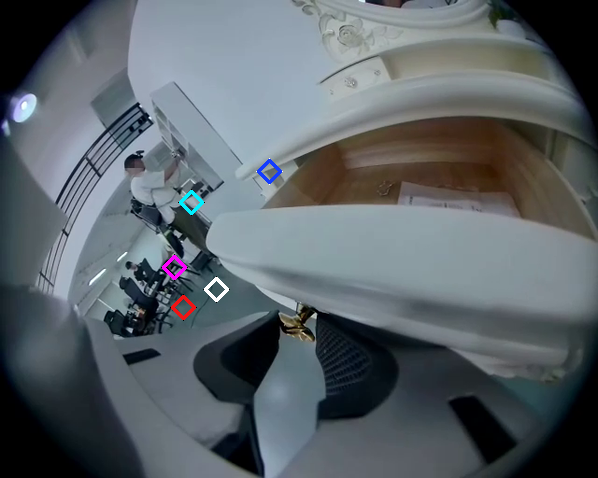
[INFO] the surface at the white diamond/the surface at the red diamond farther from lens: The surface at the red diamond
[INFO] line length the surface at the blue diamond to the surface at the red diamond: 2.68 metres
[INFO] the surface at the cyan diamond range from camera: 2.04 metres
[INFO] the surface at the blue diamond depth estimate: 0.27 metres
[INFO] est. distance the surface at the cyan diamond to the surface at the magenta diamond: 1.12 metres
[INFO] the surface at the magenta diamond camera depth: 1.80 metres
